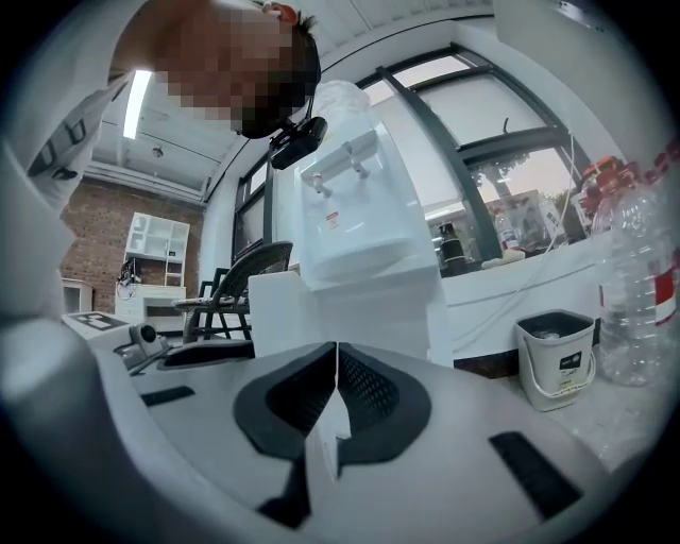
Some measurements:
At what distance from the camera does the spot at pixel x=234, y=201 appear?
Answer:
approx. 223.0 centimetres
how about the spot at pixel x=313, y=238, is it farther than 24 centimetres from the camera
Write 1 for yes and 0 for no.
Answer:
1
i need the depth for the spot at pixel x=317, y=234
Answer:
approx. 40.5 centimetres
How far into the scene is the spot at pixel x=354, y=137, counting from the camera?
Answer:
approx. 33.6 centimetres
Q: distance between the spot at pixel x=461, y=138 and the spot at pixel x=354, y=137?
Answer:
approx. 93.5 centimetres
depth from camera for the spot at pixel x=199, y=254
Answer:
approx. 245.8 centimetres
